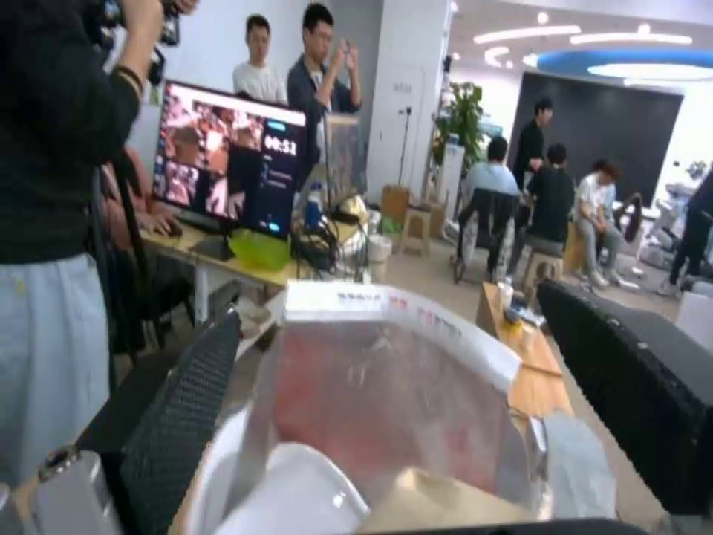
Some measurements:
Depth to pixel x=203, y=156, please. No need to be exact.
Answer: 1.3 m
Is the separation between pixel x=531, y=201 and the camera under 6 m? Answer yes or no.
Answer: Yes
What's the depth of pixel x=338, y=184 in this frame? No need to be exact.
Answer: 1.9 m
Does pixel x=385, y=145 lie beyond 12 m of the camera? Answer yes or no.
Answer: No
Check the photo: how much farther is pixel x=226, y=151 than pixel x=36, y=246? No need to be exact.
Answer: 0.6 m
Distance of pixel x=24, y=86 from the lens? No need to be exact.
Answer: 0.6 m
